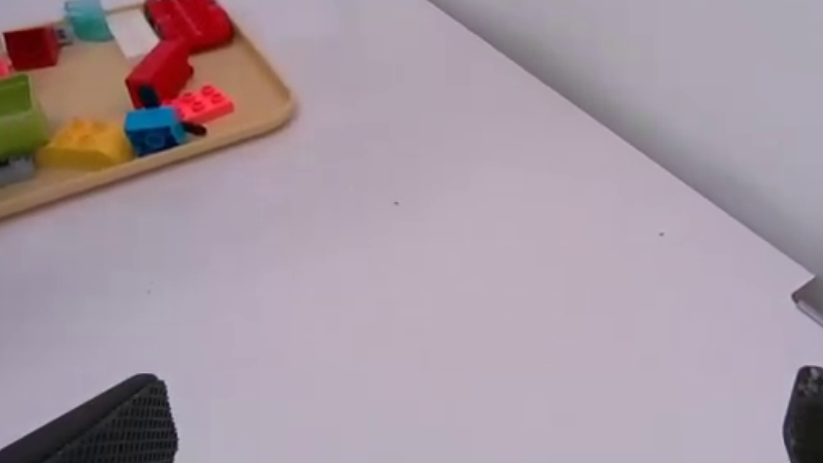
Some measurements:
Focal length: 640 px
Depth comparison between the wooden tray and the blue block seen at (154,131): which is farther?
Answer:
The wooden tray.
How wide must the gripper open to fit around the blue block seen at (154,131)? A rough figure will do.
Answer:
4cm.
Checking: how far is the wooden tray seen at (82,87) from the blue block seen at (154,131)? A rough figure will do.
Answer:
14cm.
